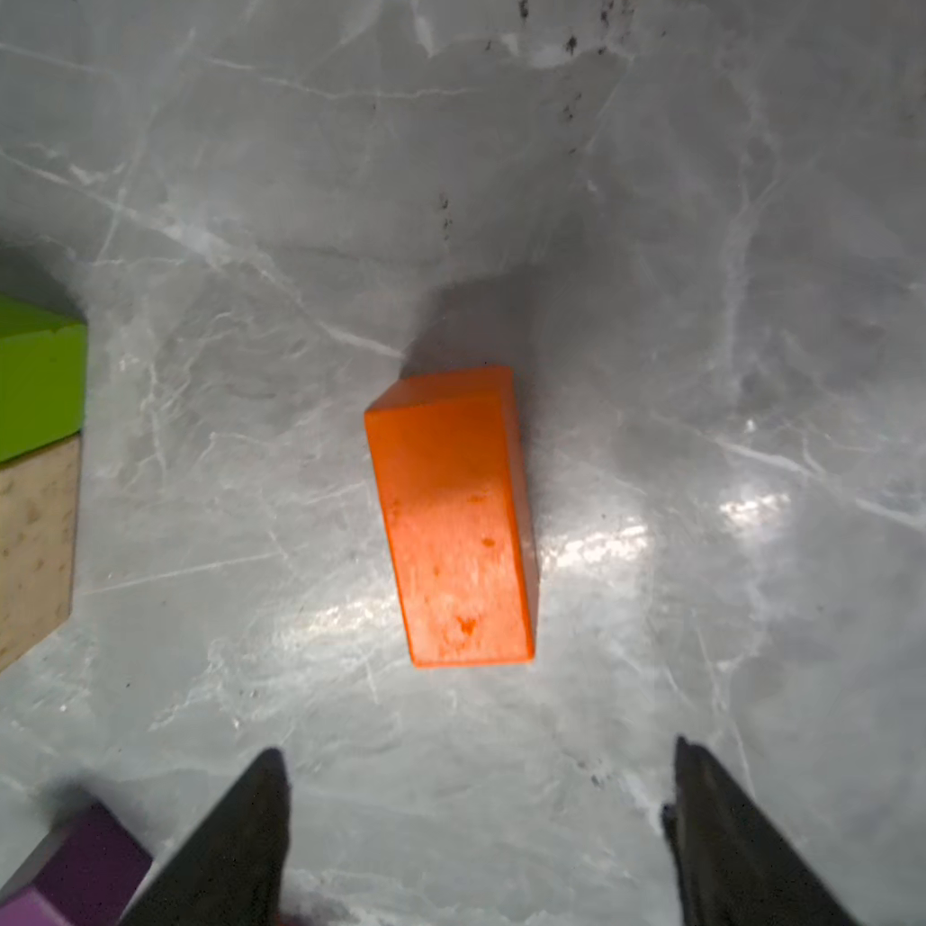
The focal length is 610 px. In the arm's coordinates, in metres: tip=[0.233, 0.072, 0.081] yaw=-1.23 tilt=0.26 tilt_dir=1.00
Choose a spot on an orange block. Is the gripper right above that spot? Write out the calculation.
Orange block: pixel (452, 517)
Where the gripper would land: (488, 625)
Gap right in the image ≈ -0.008 m
Gap up in the image ≈ 0.024 m
Image right, in the arm's axes = (cos(yaw), sin(yaw)) = (cos(-1.23), sin(-1.23)) = (0.334, -0.942)
Image up, in the arm's axes = (-sin(yaw), cos(yaw)) = (0.942, 0.334)
Move = gap right × image right + gap up × image up = -0.008 × (0.334, -0.942) + 0.024 × (0.942, 0.334) = (0.020, 0.016) m
Target = tip + move = (0.233, 0.072) + (0.020, 0.016) = (0.253, 0.088) m
Distance to move = √(0.020² + 0.016²) = 0.026 m
Lined up (within 0.02 m)? 0.026 ≥ 0.02, so no
